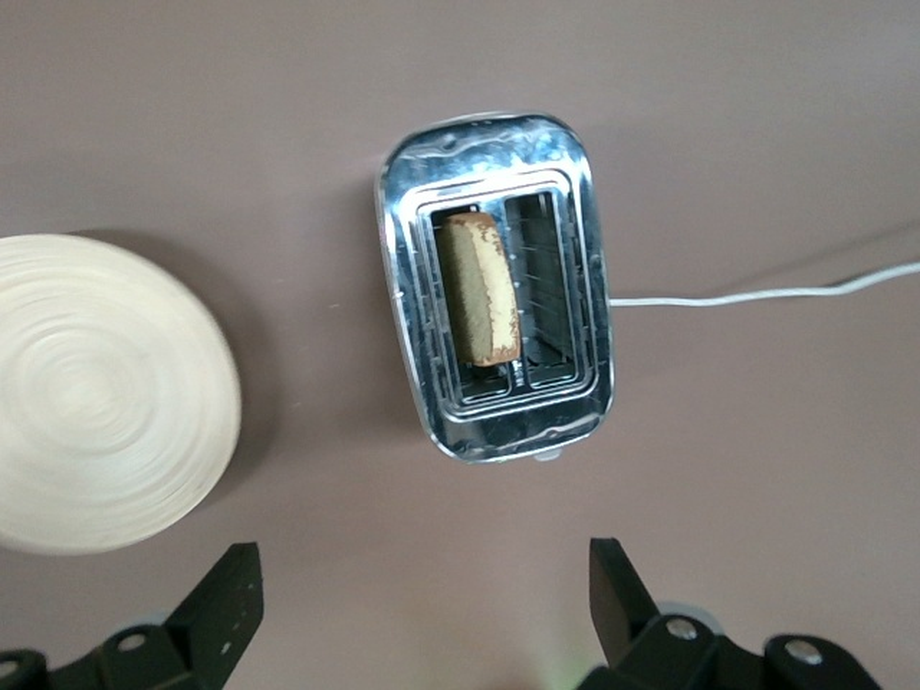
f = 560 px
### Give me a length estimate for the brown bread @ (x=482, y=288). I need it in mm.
The physical length of the brown bread @ (x=482, y=288) comes to roughly 106 mm.

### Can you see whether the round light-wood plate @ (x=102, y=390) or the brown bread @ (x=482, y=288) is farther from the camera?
Seen from the camera, of the round light-wood plate @ (x=102, y=390) and the brown bread @ (x=482, y=288) the further one is the round light-wood plate.

